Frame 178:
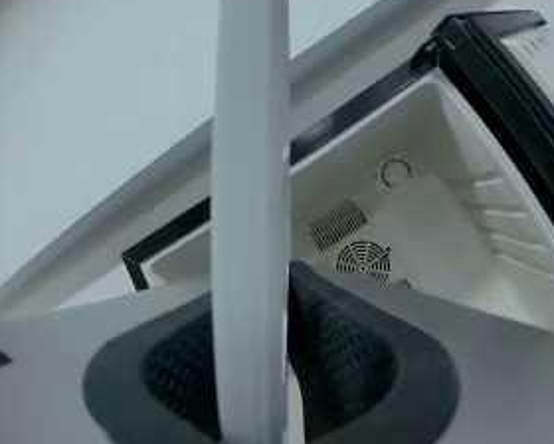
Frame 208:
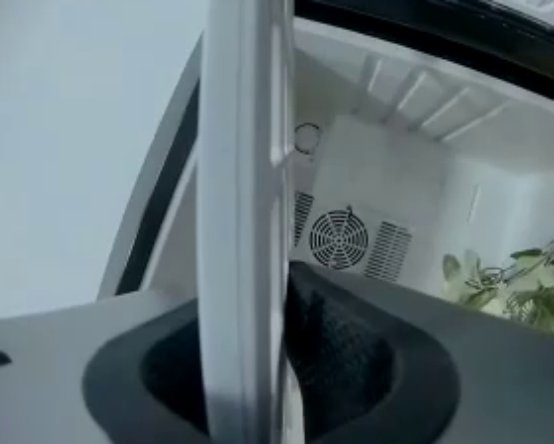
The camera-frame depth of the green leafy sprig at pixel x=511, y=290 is 11 in.
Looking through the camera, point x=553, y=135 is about 9 in away.
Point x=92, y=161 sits 27 in from the camera.
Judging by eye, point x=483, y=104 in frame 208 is 9 in from the camera.
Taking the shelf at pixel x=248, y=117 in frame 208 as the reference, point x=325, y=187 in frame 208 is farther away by 14 in.
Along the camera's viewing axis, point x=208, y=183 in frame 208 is 3 in out.
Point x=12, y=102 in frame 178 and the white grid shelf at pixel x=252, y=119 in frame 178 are 58 in apart.
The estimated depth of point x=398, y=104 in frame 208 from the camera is 12 in.
